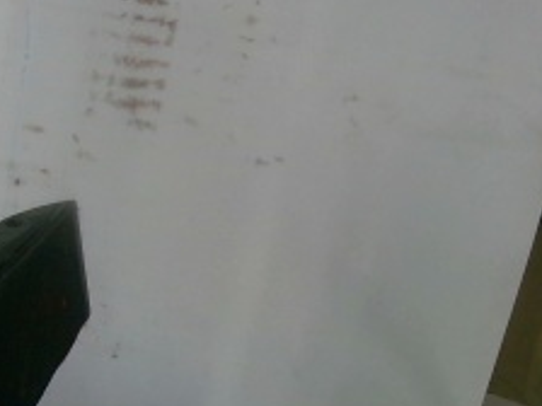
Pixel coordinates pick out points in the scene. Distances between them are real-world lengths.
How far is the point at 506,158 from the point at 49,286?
272 mm

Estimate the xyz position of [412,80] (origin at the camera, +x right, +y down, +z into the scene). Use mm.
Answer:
(77, -67, 285)

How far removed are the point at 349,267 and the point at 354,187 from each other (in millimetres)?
46

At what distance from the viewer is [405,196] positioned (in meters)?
0.295

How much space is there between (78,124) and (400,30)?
18.0cm

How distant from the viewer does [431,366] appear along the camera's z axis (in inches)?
12.31

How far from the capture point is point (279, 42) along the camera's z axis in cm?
27.9

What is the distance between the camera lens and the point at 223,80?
280 mm

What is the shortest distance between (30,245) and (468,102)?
0.262 m

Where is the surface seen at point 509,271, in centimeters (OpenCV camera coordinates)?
(13.8, 4.0, 30.6)

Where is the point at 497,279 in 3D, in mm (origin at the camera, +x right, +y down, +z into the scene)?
(131, 44, 306)

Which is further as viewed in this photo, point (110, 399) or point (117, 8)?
point (110, 399)

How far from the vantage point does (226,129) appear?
0.931ft

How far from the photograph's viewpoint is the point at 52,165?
28.2cm

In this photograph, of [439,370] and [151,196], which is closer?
[151,196]

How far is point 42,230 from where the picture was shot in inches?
3.27

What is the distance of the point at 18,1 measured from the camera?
0.269m

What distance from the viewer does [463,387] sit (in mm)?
316

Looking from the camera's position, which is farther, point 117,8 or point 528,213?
point 528,213

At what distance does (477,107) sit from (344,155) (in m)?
0.078

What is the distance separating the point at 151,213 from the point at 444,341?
7.28 inches
